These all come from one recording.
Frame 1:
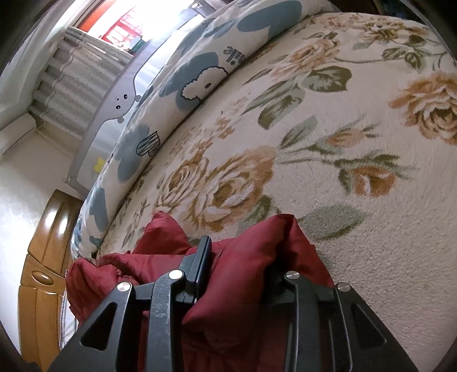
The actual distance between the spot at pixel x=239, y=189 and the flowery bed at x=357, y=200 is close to 13.8 centimetres.
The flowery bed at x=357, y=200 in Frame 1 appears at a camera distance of 11.9 centimetres.
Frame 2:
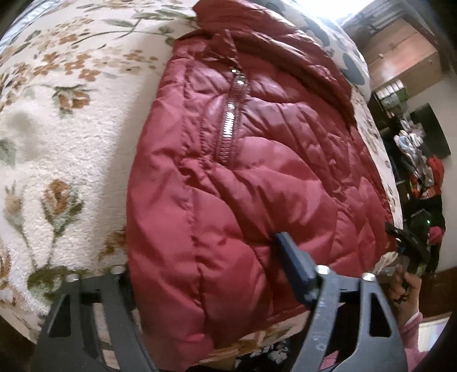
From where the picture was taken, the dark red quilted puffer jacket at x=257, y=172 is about 12.1 centimetres away.
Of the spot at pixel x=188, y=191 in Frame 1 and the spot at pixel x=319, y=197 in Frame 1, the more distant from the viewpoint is the spot at pixel x=188, y=191 in Frame 1.
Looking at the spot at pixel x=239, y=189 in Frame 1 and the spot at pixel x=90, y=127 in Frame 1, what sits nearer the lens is the spot at pixel x=239, y=189 in Frame 1.
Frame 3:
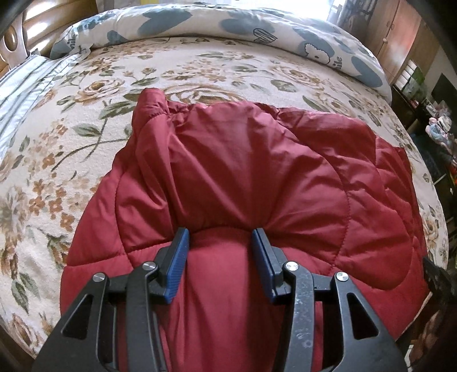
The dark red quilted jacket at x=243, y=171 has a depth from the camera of 12.4 centimetres.
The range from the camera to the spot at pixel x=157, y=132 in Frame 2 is 9.7 centimetres.
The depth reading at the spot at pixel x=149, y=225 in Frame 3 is 10.8 centimetres.
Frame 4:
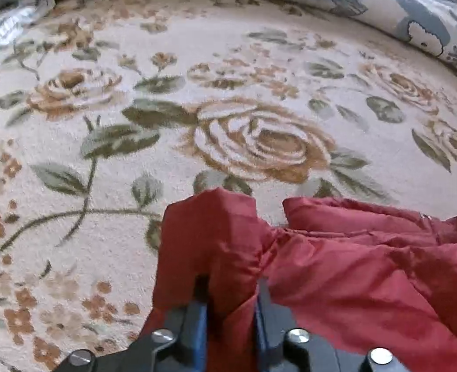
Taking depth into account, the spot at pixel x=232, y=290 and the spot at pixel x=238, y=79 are 31.5 centimetres apart.
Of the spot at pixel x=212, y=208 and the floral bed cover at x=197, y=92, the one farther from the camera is the floral bed cover at x=197, y=92.
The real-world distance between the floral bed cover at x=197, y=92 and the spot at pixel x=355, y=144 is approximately 20.9 centimetres.
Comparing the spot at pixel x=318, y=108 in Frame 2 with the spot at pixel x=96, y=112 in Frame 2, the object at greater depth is the spot at pixel x=318, y=108 in Frame 2.
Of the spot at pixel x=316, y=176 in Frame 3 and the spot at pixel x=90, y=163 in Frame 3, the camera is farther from the spot at pixel x=90, y=163 in Frame 3.
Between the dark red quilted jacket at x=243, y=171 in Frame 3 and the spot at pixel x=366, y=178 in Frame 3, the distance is 11.7 centimetres.
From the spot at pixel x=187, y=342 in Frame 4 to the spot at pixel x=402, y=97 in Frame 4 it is 51.4 centimetres.
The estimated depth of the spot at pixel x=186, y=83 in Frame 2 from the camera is 13.1 centimetres.
